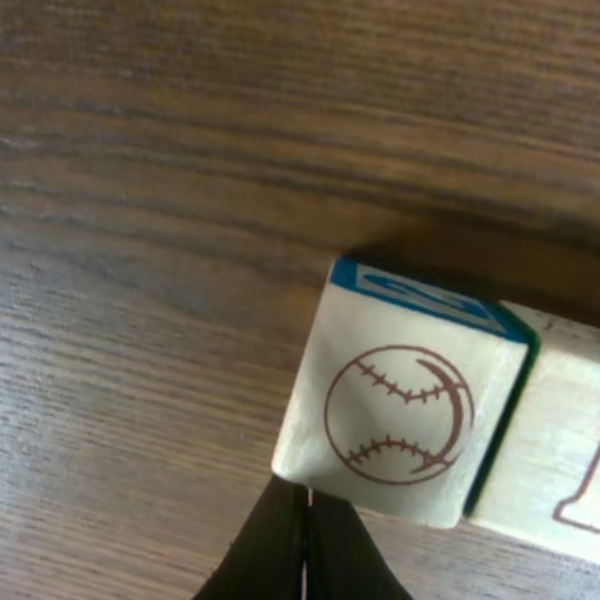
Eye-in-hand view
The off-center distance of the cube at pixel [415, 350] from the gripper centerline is 1.6 centimeters right.
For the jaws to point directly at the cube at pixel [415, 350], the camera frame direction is up.
